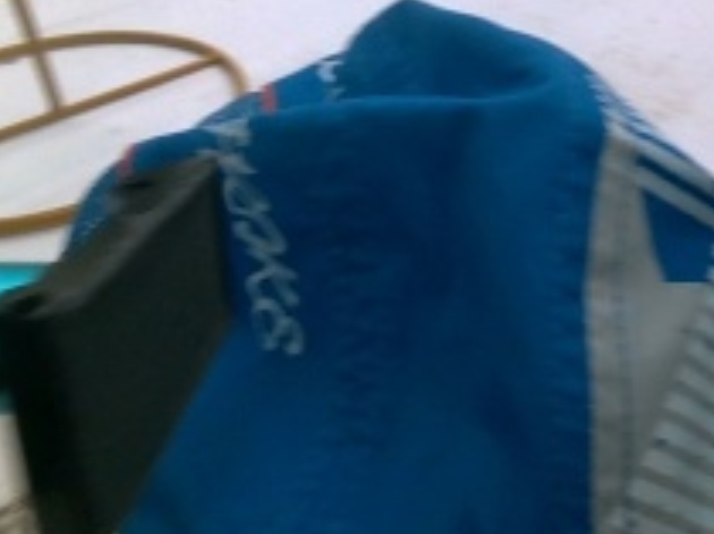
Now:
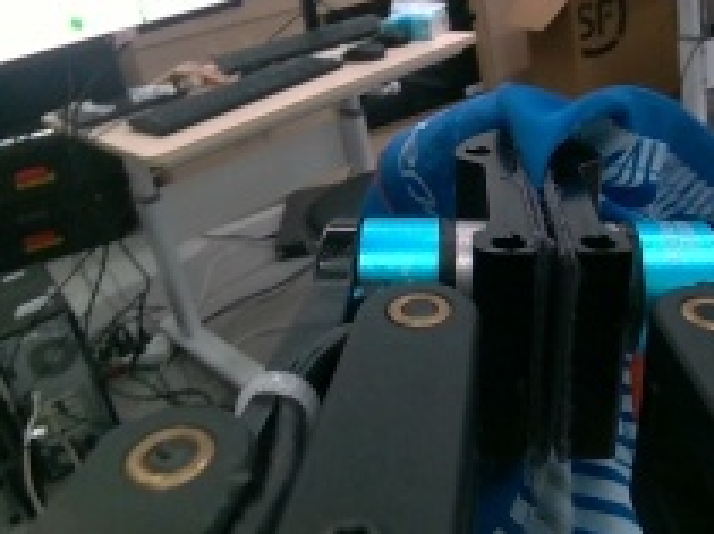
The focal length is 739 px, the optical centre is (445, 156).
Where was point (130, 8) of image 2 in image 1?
out of view
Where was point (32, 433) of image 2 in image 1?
out of view
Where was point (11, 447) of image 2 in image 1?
out of view
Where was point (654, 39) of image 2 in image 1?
out of view
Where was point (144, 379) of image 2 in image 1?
out of view
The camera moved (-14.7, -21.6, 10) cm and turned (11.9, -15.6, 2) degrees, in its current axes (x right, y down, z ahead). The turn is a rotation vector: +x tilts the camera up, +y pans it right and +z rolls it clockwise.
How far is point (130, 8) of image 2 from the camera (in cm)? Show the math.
In image 1: out of view, so can't triangulate
Depth ≈ 148.7 cm
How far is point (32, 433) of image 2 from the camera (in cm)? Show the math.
In image 1: out of view, so can't triangulate
Depth ≈ 132.1 cm
